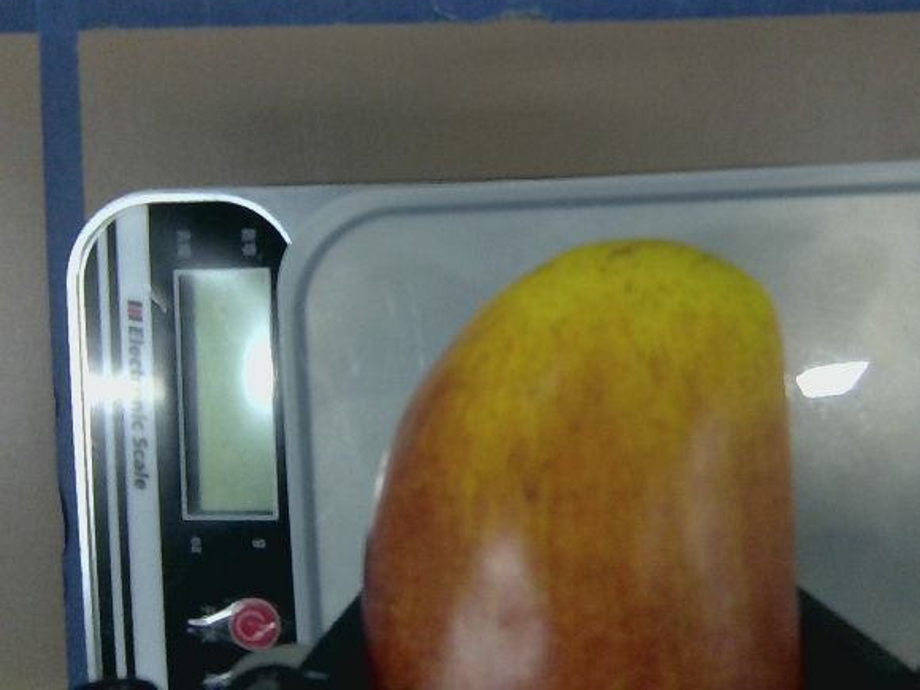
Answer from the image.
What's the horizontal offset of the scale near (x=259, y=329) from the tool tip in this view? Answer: 67 mm to the left
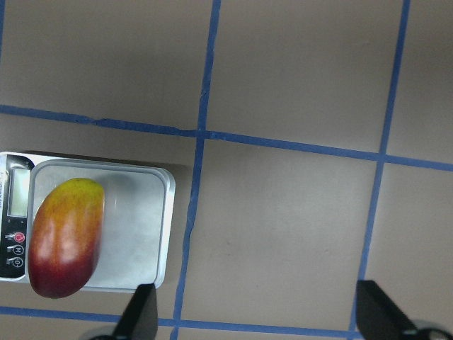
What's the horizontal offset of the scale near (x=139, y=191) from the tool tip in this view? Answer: 114 mm to the left
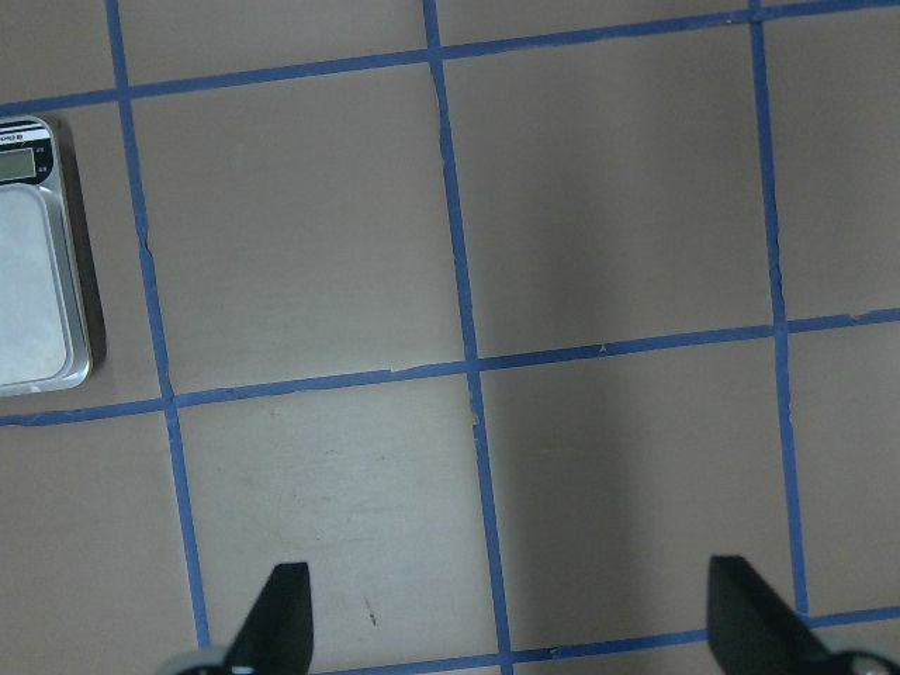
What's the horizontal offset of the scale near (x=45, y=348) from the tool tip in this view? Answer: 314 mm to the left
